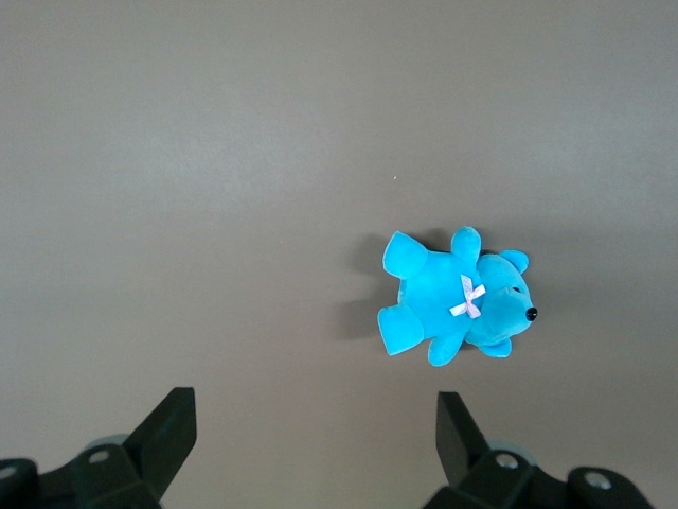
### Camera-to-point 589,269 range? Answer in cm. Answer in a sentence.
From where the picture was taken, point 589,269 is about 53.3 centimetres away.

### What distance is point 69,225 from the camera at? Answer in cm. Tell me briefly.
The camera's distance to point 69,225 comes out to 55.1 centimetres.

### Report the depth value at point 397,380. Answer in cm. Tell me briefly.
The image puts point 397,380 at a depth of 57.1 centimetres.

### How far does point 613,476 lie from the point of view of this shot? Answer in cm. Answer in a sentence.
From the viewpoint of this photo, point 613,476 is 9.3 centimetres away.

